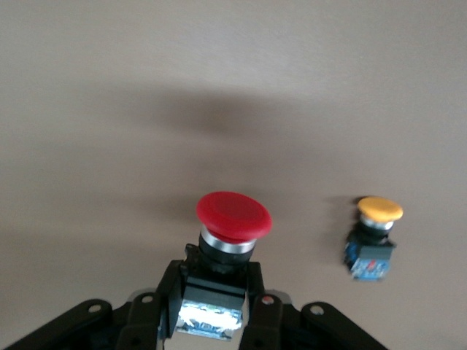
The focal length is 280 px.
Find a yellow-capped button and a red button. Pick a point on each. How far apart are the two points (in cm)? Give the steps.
Yellow-capped button: at (380, 209), depth ≈ 26.5 cm
Red button: at (234, 218), depth ≈ 14.0 cm
Gap in the image plane ≈ 13.8 cm
Depth gap = 26.5 - 14.0 = 12.5 cm
Distance = √(gap in the image plane² + depth gap²) = √(13.8² + 12.5²) = 18.6 cm
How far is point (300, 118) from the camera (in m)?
0.260
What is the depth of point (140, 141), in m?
0.265
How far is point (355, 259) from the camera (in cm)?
27.8
